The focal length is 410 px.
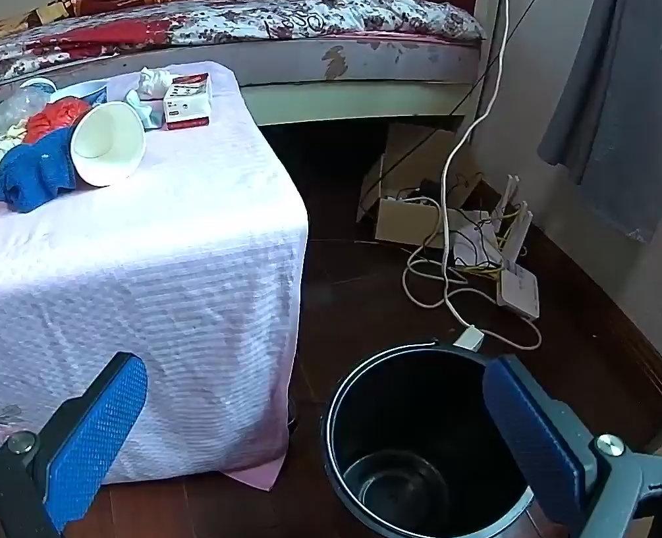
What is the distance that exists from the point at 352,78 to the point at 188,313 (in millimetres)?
740

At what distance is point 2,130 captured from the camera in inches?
12.32

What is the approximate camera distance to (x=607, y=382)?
0.696 m

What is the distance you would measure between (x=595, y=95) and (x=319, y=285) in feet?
2.235

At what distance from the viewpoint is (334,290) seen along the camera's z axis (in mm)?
861

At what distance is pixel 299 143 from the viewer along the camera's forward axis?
47.62 inches

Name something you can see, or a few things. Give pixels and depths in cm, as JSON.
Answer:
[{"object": "orange plastic bag", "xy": [56, 114], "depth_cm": 33.1}, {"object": "grey curtain", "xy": [633, 35], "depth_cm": 43.8}, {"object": "cardboard box", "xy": [406, 222], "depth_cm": 94.4}, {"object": "blue cloth", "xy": [33, 177], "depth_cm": 27.0}, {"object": "tipped red paper cup", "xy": [109, 144], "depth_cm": 29.7}, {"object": "small red-and-white box", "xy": [188, 101], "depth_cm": 38.7}]

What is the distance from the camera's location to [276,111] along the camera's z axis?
84.8 cm

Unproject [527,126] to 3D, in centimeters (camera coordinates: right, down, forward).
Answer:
(51.7, -35.9, 91.6)

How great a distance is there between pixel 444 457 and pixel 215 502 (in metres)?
0.344

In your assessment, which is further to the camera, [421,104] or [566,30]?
[421,104]

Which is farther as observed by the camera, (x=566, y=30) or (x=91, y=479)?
(x=566, y=30)

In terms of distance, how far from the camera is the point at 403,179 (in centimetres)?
113.0

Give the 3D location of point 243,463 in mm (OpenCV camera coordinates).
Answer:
(-122, 281, 523)

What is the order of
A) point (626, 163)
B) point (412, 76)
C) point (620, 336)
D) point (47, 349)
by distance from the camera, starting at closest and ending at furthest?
point (47, 349)
point (626, 163)
point (620, 336)
point (412, 76)

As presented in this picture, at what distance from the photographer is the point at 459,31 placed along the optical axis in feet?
2.786

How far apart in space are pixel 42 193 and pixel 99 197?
57 millimetres

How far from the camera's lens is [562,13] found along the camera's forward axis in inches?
27.14
